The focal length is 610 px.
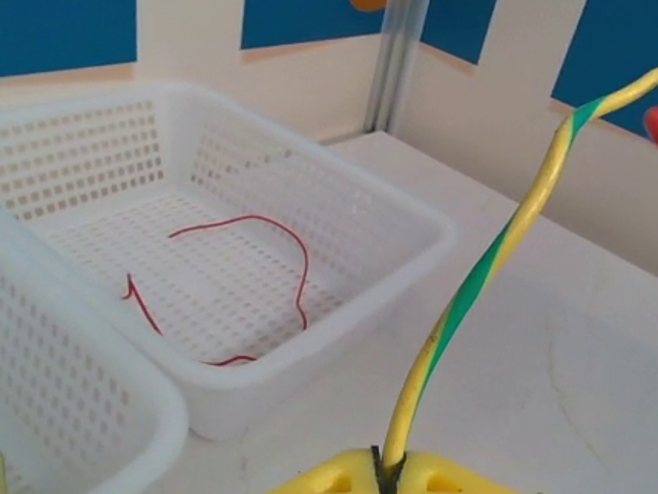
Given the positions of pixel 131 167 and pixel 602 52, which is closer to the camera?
pixel 131 167

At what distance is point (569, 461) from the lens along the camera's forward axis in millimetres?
422

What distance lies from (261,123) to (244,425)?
0.287 meters

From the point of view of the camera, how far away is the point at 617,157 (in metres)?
0.700

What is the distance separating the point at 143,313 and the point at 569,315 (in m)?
0.391

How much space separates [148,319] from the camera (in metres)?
0.457

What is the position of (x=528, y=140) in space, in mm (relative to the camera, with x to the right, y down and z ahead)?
(260, -139, 771)

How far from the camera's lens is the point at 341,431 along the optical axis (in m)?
0.417

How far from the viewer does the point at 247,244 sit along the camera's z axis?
57.3 centimetres

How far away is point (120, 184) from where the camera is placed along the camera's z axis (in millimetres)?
595

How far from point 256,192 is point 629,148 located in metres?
0.440

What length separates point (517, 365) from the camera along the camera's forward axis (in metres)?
0.502

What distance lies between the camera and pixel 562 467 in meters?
0.418

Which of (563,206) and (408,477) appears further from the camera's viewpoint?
(563,206)

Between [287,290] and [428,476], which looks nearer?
[428,476]

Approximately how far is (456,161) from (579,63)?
218mm

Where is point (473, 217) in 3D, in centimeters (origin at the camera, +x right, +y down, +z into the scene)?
(17.1, -3.5, 70.5)
